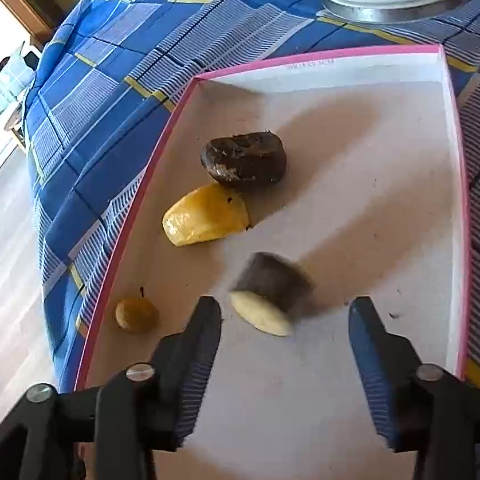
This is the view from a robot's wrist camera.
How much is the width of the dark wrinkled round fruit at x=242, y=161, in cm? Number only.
4.6
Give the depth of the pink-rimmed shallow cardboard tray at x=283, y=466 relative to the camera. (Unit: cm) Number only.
13.4
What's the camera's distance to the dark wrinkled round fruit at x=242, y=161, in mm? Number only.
187
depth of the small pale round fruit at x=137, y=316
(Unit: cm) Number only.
18.0
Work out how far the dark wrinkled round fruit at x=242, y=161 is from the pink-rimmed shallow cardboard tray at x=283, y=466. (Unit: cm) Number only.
15.8
